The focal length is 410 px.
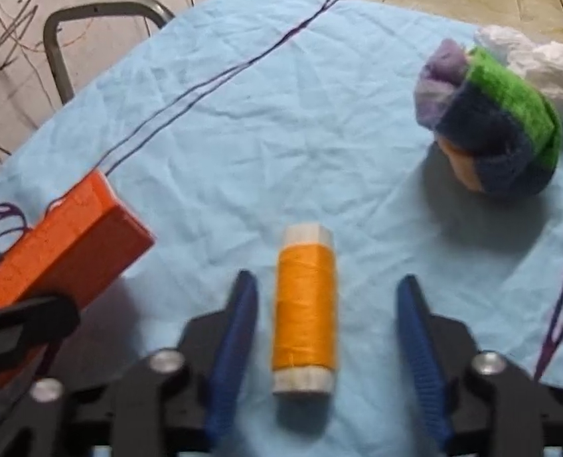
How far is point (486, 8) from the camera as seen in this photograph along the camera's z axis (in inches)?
61.92

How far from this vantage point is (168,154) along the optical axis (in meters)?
0.192

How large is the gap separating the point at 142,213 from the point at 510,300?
150 mm

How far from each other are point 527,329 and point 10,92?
39.37 inches

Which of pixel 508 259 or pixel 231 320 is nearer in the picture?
pixel 231 320

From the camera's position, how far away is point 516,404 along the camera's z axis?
2.46 inches

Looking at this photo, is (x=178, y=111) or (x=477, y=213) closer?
(x=477, y=213)

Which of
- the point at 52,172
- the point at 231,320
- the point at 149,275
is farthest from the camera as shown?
the point at 52,172

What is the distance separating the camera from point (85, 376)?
0.132 meters

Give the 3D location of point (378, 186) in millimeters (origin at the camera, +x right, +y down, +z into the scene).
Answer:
(38, -17, 159)

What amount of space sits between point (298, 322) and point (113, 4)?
0.458 metres

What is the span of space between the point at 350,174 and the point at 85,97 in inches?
7.48

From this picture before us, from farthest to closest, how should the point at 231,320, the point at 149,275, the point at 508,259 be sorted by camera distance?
the point at 149,275
the point at 508,259
the point at 231,320

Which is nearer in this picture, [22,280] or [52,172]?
[22,280]

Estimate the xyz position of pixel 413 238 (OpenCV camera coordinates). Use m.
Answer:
(0.047, 0.004, 0.142)

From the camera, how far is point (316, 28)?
0.236 metres

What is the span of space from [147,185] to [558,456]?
0.634ft

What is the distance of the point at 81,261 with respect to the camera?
0.119 meters

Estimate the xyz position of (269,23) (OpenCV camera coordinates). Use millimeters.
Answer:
(-11, -136, 249)

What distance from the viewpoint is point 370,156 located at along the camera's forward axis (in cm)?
16.7

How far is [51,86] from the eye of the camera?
84.8 cm

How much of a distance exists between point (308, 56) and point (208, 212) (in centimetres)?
11.5

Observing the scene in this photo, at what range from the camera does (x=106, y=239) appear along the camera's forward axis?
0.395 feet
